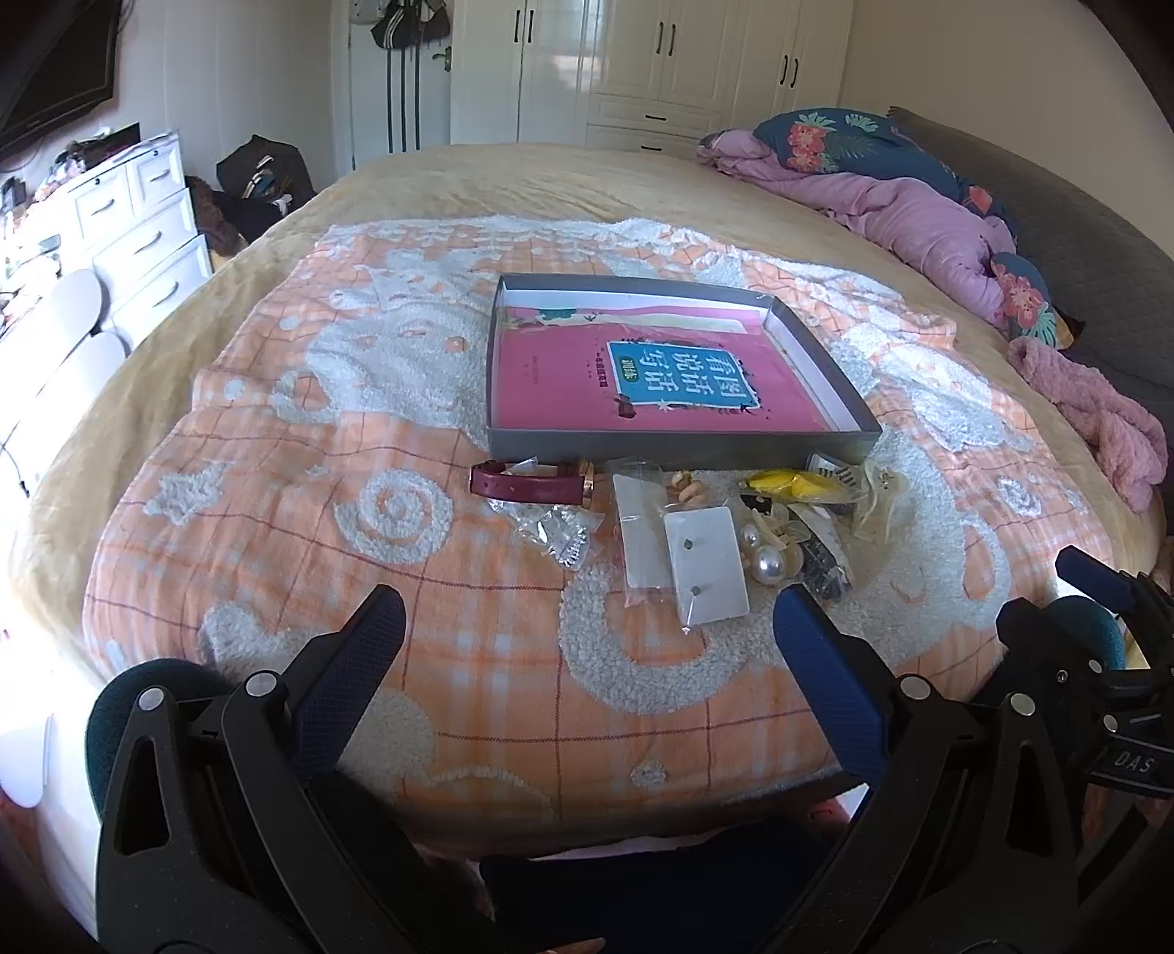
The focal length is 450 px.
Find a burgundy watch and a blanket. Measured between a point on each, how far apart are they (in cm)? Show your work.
Burgundy watch: at (569, 481), depth ≈ 24.5 cm
Blanket: at (536, 710), depth ≈ 19.4 cm
Difference in the image plane ≈ 11.0 cm
Depth difference = 24.5 - 19.4 = 5.1 cm
Distance = sqrt(difference in the image plane^2 + depth difference^2) = sqrt(11.0^2 + 5.1^2) = 12.1 cm
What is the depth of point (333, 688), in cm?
6.9
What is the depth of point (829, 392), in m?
0.371
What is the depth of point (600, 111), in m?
2.005
